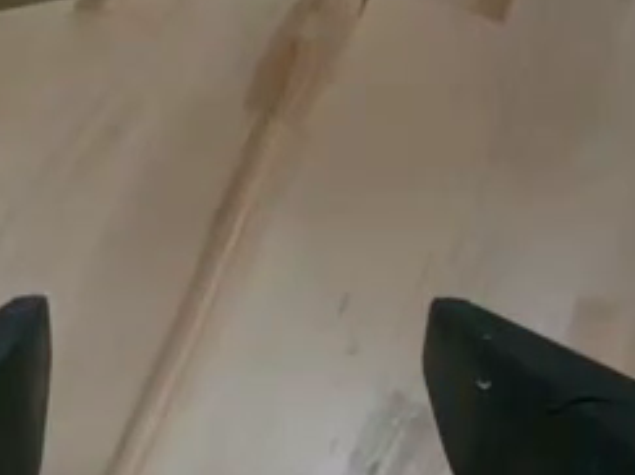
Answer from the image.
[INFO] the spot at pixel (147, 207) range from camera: 24.6cm
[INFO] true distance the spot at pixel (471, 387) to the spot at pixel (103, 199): 16.9cm
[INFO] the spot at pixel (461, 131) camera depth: 26.8cm
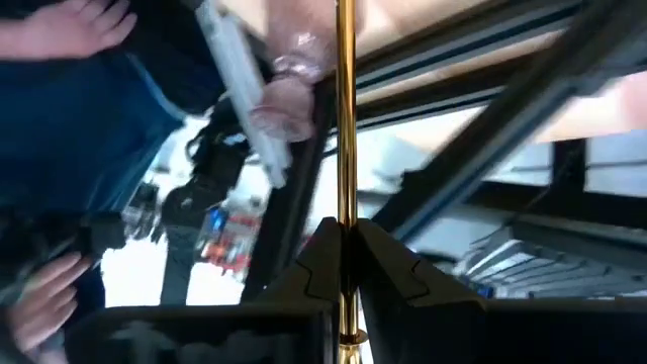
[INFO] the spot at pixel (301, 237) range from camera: 26.1cm
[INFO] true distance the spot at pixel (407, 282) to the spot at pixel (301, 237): 20.0cm
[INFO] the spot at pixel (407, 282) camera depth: 6.5cm
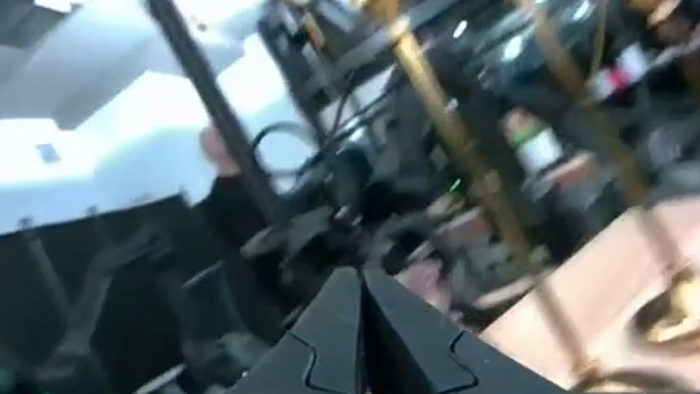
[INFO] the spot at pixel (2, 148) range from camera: 348.5cm
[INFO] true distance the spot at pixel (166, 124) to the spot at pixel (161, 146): 17.0cm
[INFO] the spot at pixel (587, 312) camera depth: 34.6cm
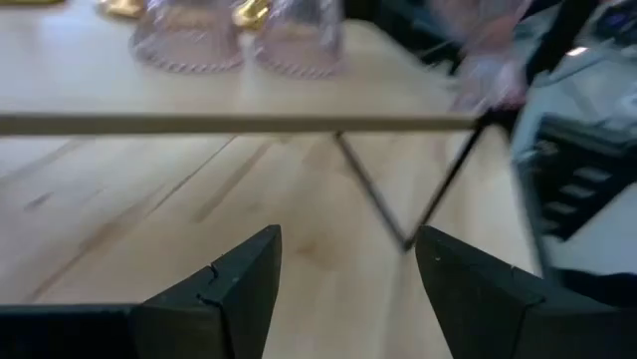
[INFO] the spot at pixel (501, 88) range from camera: 20.9cm
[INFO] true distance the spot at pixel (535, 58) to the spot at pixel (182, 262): 56.7cm
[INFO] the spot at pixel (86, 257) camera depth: 24.2cm
